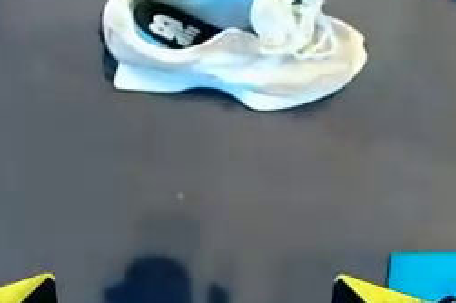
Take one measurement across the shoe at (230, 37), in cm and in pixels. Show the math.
Physical size ≈ 21.0 cm
Edge pixels: (119, 65), (322, 14)
Size in pixels = √((322 − 119)² + (65 − 14)²) = 209 px
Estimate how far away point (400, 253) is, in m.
0.38
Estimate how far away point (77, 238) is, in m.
0.38
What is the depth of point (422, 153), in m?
0.42
